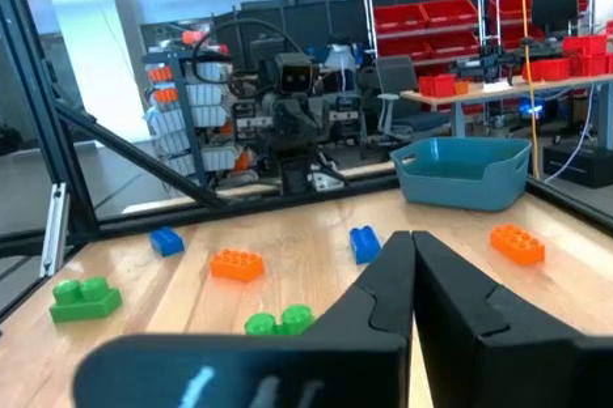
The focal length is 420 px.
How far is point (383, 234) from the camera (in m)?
0.59
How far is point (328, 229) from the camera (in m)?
0.64
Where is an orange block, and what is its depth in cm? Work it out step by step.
Position in the image: (514, 242)
Opposite edges: (494, 229), (541, 261)
Size in pixels = √((541 − 494)² + (261 − 229)²) = 57 px
True size ≈ 6.5 cm
Depth = focal length × true size ÷ size in pixels = 420 × 6.5 ÷ 57 = 47.9 cm
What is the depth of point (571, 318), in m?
0.37
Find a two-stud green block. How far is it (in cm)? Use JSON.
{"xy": [263, 324], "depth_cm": 36.1}
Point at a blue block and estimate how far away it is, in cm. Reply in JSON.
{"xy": [364, 243], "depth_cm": 52.1}
